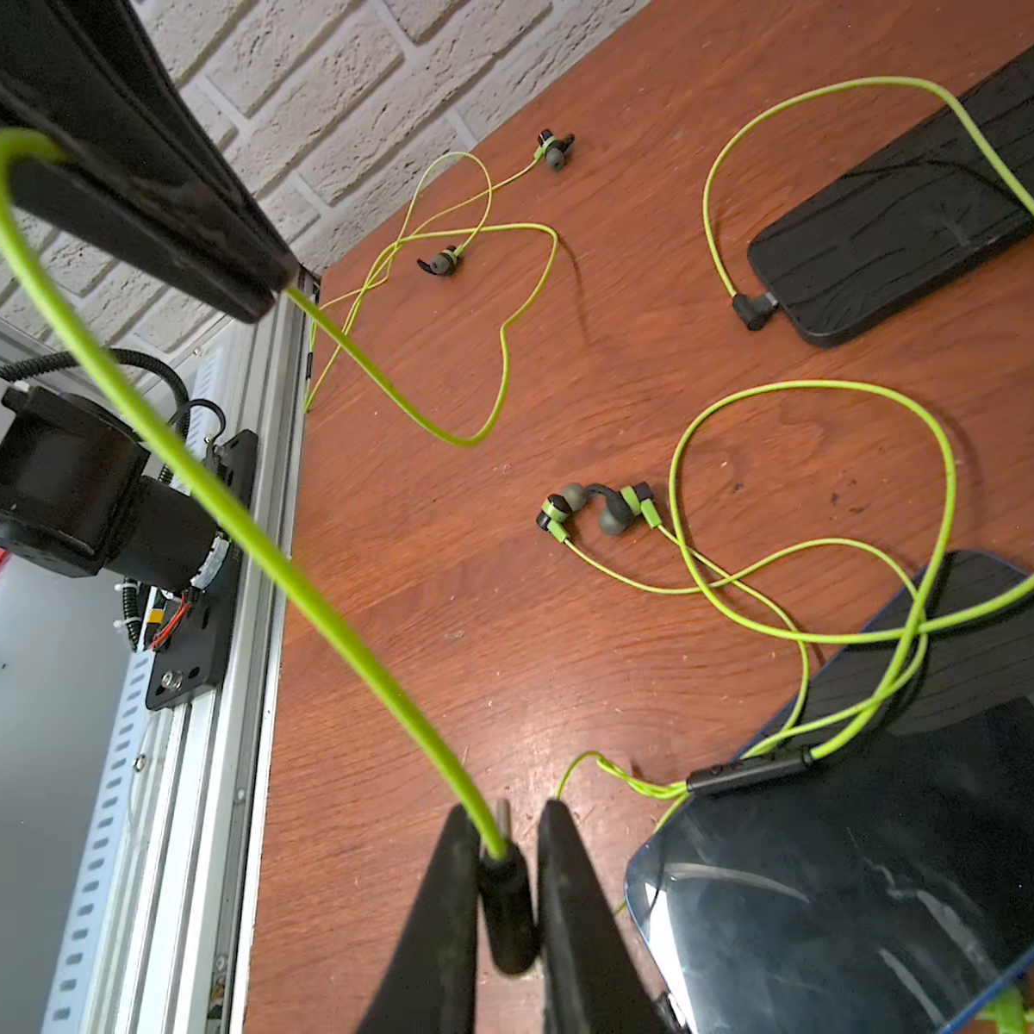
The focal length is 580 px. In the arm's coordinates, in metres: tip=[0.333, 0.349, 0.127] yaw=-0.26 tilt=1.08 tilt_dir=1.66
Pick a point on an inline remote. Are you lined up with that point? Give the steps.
Inline remote: pixel (753, 773)
Where the gripper would land if it went straight down: (515, 839)
Gap right in the image ≈ 0.019 m
Gap up in the image ≈ 0.018 m
Image right, in the arm's axes = (cos(yaw), sin(yaw)) = (cos(-0.26), sin(-0.26)) = (0.966, -0.257)
Image up, in the arm's axes = (-sin(yaw), cos(yaw)) = (0.257, 0.966)
Move = gap right × image right + gap up × image up = 0.019 × (0.966, -0.257) + 0.018 × (0.257, 0.966) = (0.023, 0.013) m
New position = tip + move = (0.333, 0.349) + (0.023, 0.013) = (0.356, 0.362) m
Distance to move = √(0.023² + 0.013²) = 0.026 m
Lined up (within 0.02 m)? 0.026 ≥ 0.02, so no
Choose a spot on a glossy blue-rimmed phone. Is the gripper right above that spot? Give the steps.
Glossy blue-rimmed phone: pixel (968, 850)
Where the gripper would land if it went straight down: (515, 839)
Gap right in the image ≈ 0.064 m
Gap up in the image ≈ 0.000 m
Image right, in the arm's axes = (cos(yaw), sin(yaw)) = (cos(-0.26), sin(-0.26)) = (0.966, -0.257)
Image up, in the arm's axes = (-sin(yaw), cos(yaw)) = (0.257, 0.966)
Move = gap right × image right + gap up × image up = 0.064 × (0.966, -0.257) + 0.000 × (0.257, 0.966) = (0.062, -0.016) m
New position = tip + move = (0.333, 0.349) + (0.062, -0.016) = (0.395, 0.333) m
Distance to move = √(0.062² + (-0.016)²) = 0.064 m
Lined up (within 0.02 m)? 0.064 ≥ 0.02, so no
